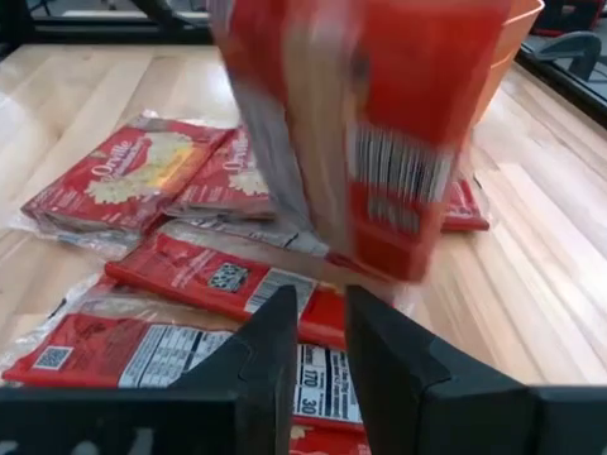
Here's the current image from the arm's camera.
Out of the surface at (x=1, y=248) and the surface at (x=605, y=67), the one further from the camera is the surface at (x=605, y=67).
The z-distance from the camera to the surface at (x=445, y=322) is 25.0 centimetres.
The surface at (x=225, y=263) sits 22.7 centimetres from the camera.
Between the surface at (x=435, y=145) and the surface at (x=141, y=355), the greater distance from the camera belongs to the surface at (x=141, y=355).
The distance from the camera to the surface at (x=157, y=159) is 33.8 centimetres.
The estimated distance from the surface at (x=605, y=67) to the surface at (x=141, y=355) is 359.9 centimetres.
